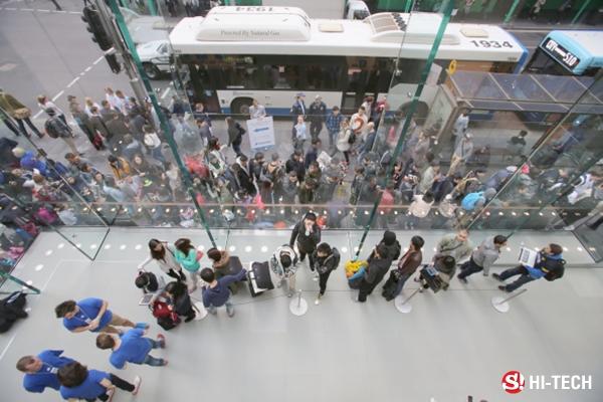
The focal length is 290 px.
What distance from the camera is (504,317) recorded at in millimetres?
4262

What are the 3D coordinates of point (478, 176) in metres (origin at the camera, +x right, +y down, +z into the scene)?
(3.58, -0.50, 5.83)

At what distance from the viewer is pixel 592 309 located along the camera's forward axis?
4398mm

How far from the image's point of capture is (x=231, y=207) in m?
4.77

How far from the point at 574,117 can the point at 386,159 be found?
300 cm

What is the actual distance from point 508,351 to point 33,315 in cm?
676

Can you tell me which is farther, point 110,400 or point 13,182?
point 13,182

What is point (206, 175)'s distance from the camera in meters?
4.71

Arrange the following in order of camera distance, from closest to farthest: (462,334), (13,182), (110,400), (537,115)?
(110,400), (462,334), (13,182), (537,115)

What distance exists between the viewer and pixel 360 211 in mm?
4734

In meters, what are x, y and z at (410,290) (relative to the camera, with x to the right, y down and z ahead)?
(1.69, 1.40, 4.48)

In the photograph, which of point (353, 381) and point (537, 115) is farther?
point (537, 115)

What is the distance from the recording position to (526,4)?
50.9ft

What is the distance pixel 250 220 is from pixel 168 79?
242 cm

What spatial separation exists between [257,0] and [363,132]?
10780 millimetres

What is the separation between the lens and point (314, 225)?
4.01 metres

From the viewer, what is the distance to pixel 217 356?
3.84 m

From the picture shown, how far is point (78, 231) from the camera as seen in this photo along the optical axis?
5.02 m

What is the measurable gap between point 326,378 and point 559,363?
3.15 m

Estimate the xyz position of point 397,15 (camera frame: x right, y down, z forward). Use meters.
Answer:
(2.54, -4.92, 7.66)

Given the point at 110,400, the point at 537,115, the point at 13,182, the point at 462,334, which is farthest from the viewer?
the point at 537,115

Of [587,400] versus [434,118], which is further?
[434,118]

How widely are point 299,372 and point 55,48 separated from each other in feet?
53.2
